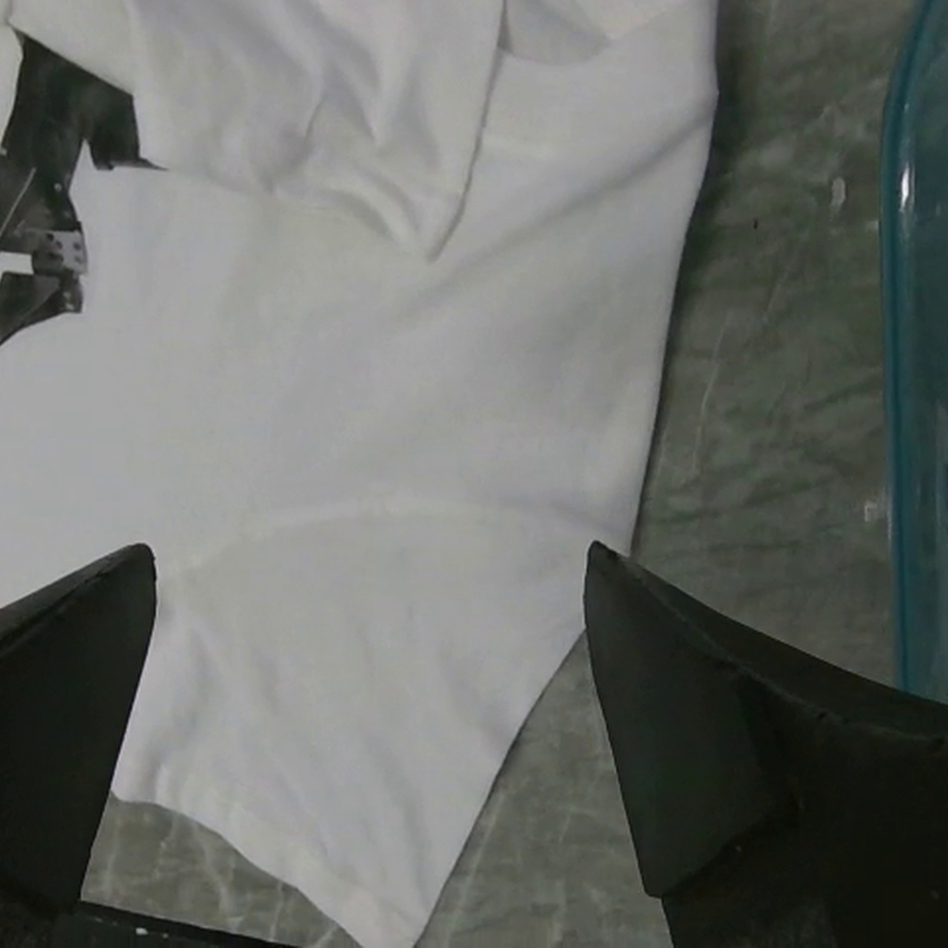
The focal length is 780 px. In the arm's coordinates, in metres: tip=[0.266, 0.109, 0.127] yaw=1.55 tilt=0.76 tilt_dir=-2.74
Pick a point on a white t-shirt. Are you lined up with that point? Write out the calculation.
White t-shirt: at (370, 445)
Spot straight below the gripper: (510, 463)
Error right in the picture ~ -0.050 m
Error up in the picture ~ 0.003 m
Picture right, in the arm's axes = (cos(yaw), sin(yaw)) = (cos(1.55), sin(1.55)) = (0.021, 1.000)
Picture up, in the arm's axes = (-sin(yaw), cos(yaw)) = (-1.000, 0.021)
Move = error right * picture right + error up * picture up = -0.050 * (0.021, 1.000) + 0.003 * (-1.000, 0.021) = (-0.004, -0.050) m
Goal = tip + move = (0.266, 0.109) + (-0.004, -0.050) = (0.262, 0.059) m
Distance to move = sqrt((-0.004)**2 + (-0.050)**2) = 0.050 m
Lined up (within 0.02 m)? 0.050 >= 0.02, so no
